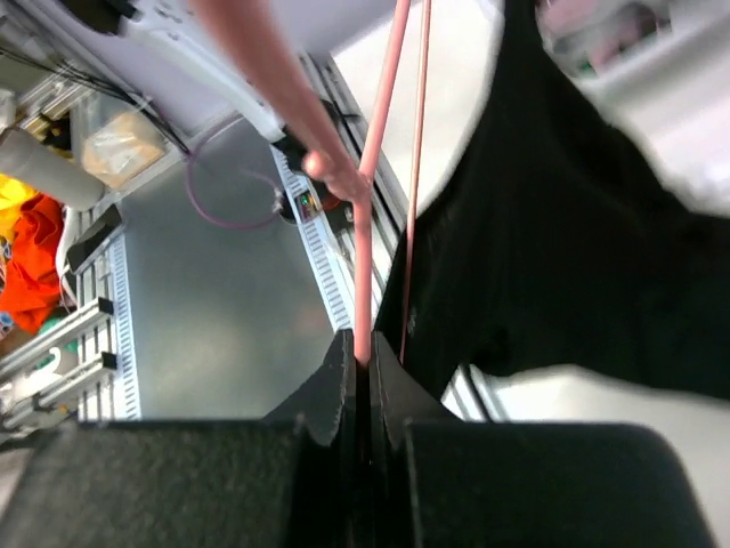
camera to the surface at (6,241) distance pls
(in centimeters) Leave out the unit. 113.1
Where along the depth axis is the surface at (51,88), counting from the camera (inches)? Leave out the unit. 45.9
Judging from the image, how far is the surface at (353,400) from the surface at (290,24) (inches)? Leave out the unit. 33.4
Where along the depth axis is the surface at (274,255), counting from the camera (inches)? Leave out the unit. 27.0
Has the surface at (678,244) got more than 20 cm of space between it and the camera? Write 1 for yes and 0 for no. 1
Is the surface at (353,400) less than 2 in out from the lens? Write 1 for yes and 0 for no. 0
